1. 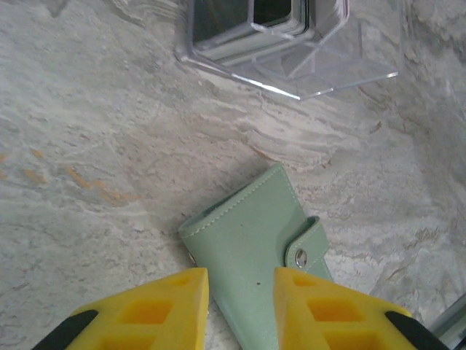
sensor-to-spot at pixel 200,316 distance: 3.1 inches.
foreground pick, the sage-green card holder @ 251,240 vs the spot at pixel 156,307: The spot at pixel 156,307.
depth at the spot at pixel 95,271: 4.9 inches.
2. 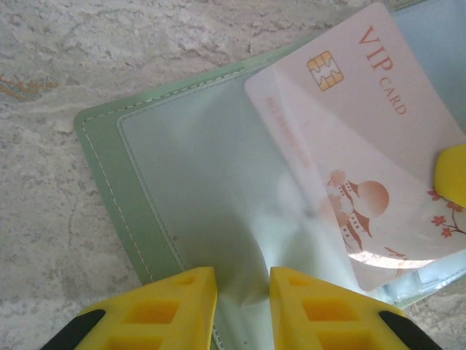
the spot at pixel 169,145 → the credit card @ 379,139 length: 2.7 inches.
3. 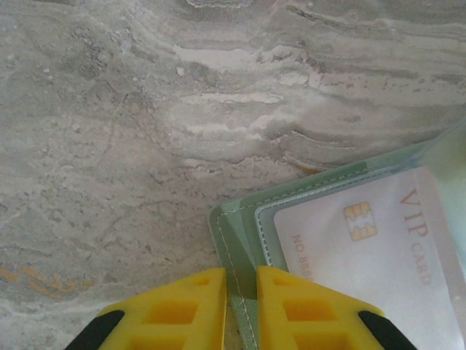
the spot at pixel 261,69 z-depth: 3.9 inches.
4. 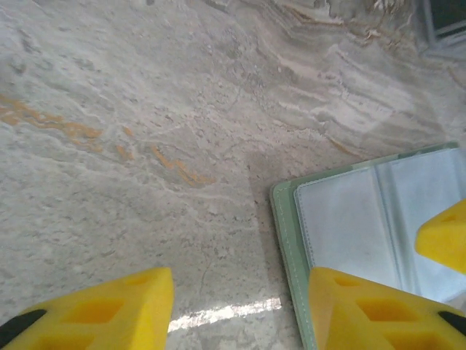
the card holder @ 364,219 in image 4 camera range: 6.6 inches.
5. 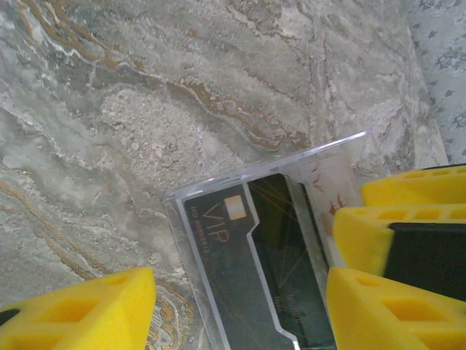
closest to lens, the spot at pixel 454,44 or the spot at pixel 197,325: The spot at pixel 197,325.
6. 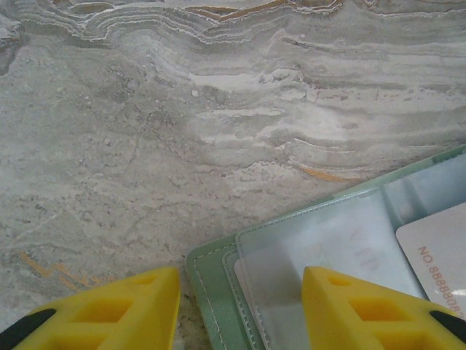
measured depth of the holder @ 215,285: 3.7 inches.
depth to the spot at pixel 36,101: 4.2 inches.
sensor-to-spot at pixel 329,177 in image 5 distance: 5.9 inches.
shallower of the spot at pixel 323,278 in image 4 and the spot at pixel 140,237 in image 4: The spot at pixel 323,278 in image 4.
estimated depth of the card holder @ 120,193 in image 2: 3.7 inches.
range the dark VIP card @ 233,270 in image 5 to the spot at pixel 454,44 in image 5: 24.1 inches.
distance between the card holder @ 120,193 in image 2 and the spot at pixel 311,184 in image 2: 2.5 inches.
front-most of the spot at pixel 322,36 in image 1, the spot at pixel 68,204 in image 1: The spot at pixel 68,204 in image 1.
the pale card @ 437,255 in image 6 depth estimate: 3.9 inches.
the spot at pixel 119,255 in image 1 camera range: 5.1 inches.
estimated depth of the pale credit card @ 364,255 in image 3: 3.6 inches.
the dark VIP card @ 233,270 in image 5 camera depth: 5.7 inches.
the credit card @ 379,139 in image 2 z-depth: 3.7 inches.
